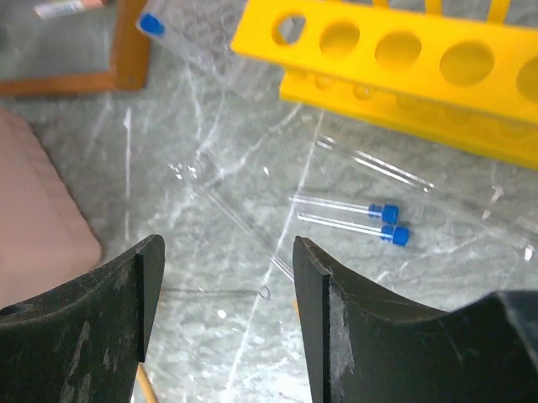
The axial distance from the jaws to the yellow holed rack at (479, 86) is 6.3 cm.
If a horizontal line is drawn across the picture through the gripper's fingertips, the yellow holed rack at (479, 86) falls above it.
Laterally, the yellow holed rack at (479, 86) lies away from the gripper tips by 11.3 cm right.
